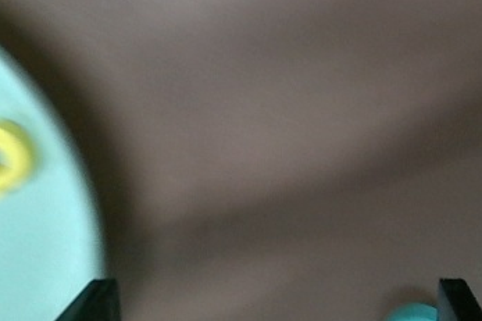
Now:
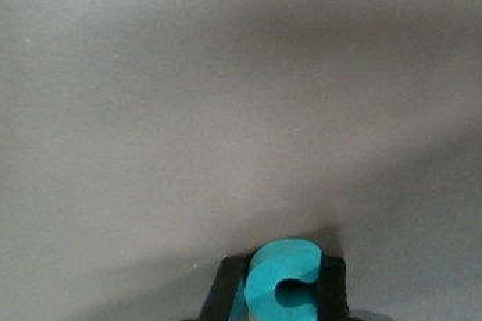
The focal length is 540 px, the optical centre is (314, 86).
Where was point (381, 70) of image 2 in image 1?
[478, 181]
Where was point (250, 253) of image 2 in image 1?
[387, 316]
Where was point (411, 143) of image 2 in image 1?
out of view
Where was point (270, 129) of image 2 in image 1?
[399, 227]
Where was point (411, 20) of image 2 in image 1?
out of view
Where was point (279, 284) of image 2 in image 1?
out of view
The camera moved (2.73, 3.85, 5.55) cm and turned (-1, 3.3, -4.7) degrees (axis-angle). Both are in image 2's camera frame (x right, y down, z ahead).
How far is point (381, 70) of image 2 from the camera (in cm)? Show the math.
In image 1: (478, 181)
Lens distortion: small
With the camera's turn undone = (478, 181) rotated by (1, -3.3, 4.7) degrees = (436, 182)
Shift in y = 182 − 70 = 112 px
Pixels from centre = 182 − 86 = 96 px
Depth = (focal length × move down − pixels from centre × move ahead) ÷ shift = (540 × 3.85 − 96 × 5.55) ÷ 112 = (2079 − 532.8) ÷ 112 = 1546.2 ÷ 112 = 13.8 cm
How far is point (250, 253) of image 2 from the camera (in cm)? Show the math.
In image 1: (387, 316)
Lens distortion: small
With the camera's turn undone = (387, 316) rotated by (1, -3.3, 4.7) degrees = (337, 308)
Shift in x = 337 − 250 = 87 px
Pixels from centre = 337 − 314 = 23 px
Depth = (focal length × move right − pixels from centre × move ahead) ÷ shift = (540 × 2.73 − 23 × 5.55) ÷ 87 = (1474.2 − 127.65) ÷ 87 = 1346.55 ÷ 87 = 15.5 cm
